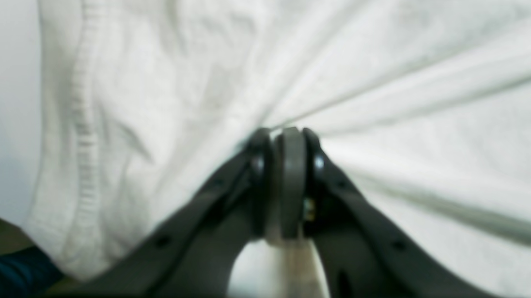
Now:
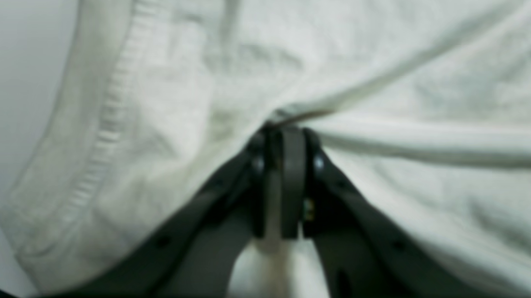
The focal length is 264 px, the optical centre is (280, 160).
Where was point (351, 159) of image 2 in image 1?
[450, 122]
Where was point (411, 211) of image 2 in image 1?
[516, 180]
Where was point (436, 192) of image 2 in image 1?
out of view
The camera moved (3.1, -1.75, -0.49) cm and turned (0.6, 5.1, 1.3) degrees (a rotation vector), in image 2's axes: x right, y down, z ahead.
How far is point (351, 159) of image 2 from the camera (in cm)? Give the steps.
In image 1: (450, 122)
Lens distortion: small
Without the rotation = (450, 122) rotated by (-0.6, -5.1, -1.3) degrees = (417, 123)
Disparity in x = 417 - 351 = 66 px
Pixels from centre = 417 - 280 = 137 px
Depth = (focal length × move right - pixels from centre × move ahead) / disparity = (264 × 3.1 - 137 × (-0.49)) / 66 = (818.4 - (-67.13)) / 66 = 885.53 / 66 = 13.4 cm
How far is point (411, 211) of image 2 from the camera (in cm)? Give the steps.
In image 1: (516, 180)
Lens distortion: small
Without the rotation = (516, 180) rotated by (-0.6, -5.1, -1.3) degrees = (477, 177)
Disparity in x = 477 - 411 = 66 px
Pixels from centre = 477 - 280 = 197 px
Depth = (focal length × move right - pixels from centre × move ahead) / disparity = (264 × 3.1 - 197 × (-0.49)) / 66 = (818.4 - (-96.53)) / 66 = 914.93 / 66 = 13.9 cm
